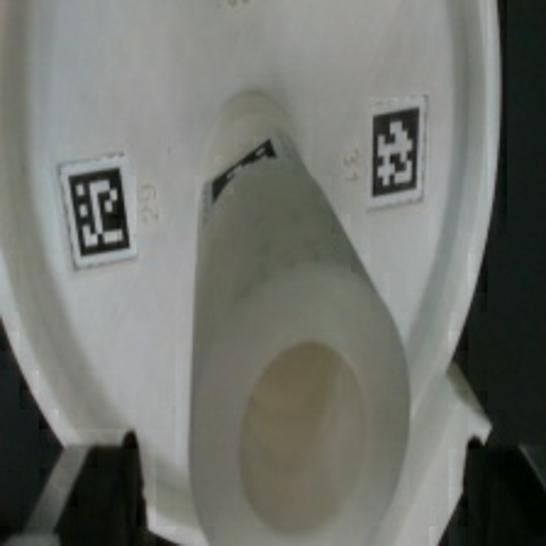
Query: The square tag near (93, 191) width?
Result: 0.9 in.
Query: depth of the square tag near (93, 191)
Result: 6.2 in.
